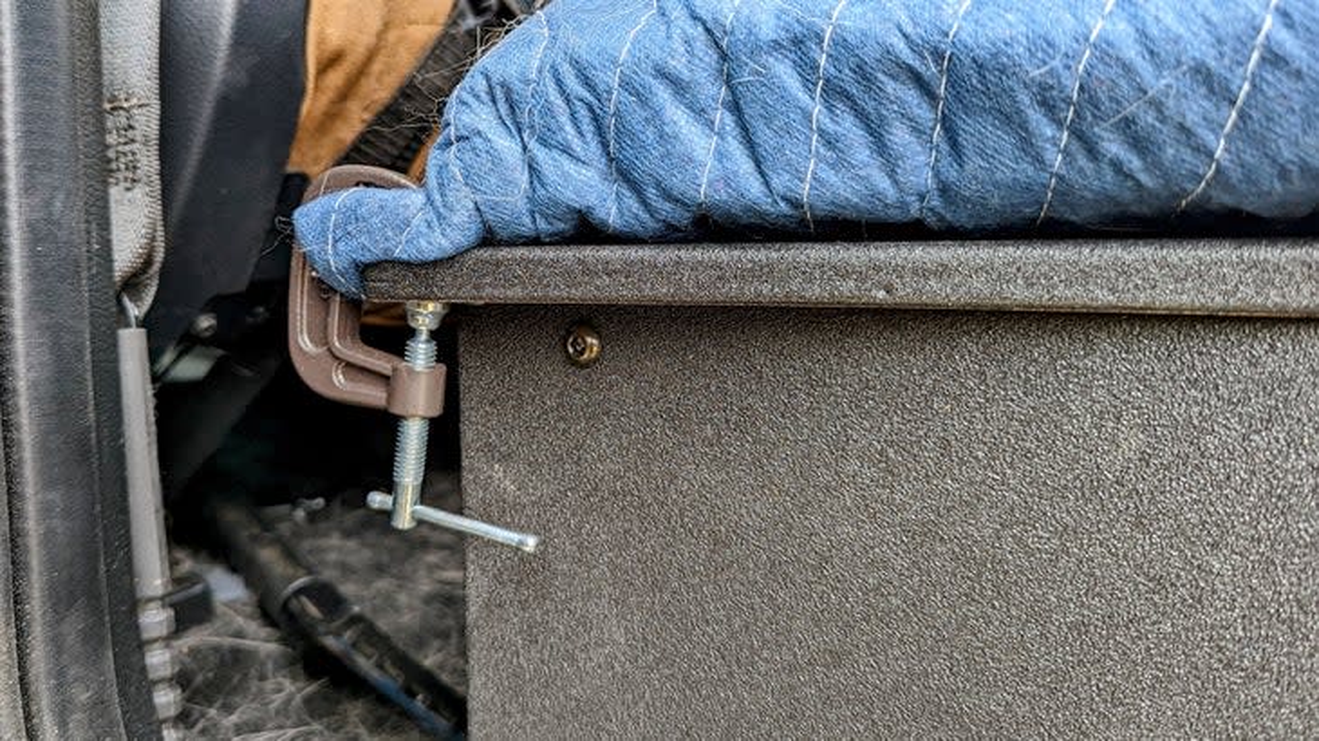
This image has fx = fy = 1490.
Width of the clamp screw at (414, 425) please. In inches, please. Around 0.4 in across.
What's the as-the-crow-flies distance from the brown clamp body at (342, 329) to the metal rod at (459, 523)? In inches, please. Around 3.1 in, point to point.
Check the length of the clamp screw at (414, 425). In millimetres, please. close to 75 mm
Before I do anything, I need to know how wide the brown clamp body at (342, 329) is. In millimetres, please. I'd say 53 mm.
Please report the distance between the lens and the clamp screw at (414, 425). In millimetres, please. The camera is 490 mm from the clamp screw at (414, 425).
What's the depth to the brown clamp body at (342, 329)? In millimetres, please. I'd estimate 507 mm.
